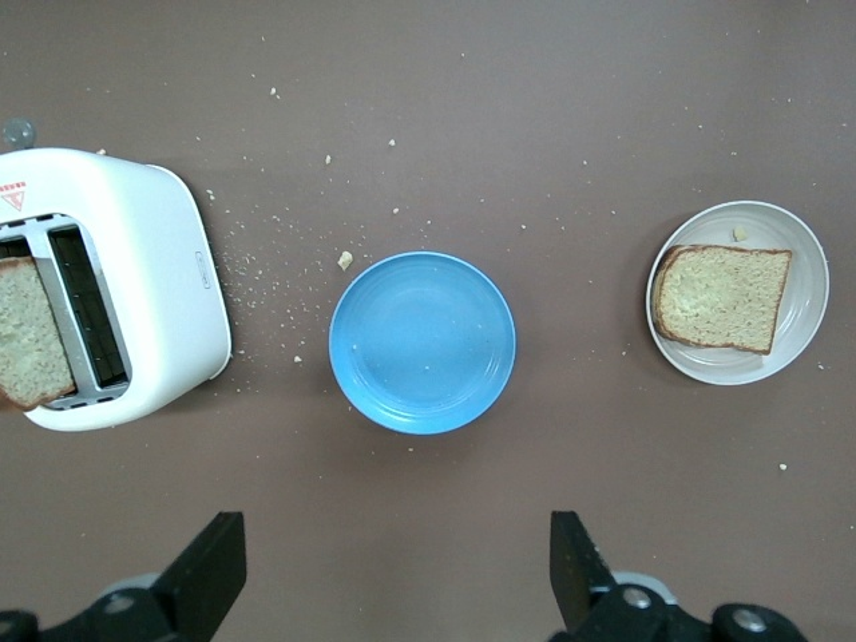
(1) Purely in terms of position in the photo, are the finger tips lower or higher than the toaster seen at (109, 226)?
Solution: lower
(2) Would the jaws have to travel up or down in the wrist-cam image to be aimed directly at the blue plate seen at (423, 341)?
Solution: up
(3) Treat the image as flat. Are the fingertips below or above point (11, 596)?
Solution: above
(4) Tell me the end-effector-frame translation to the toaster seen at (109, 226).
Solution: 23.6 cm left / 11.8 cm up / 23.7 cm forward
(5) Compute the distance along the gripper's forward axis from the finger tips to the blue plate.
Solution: roughly 40.5 cm
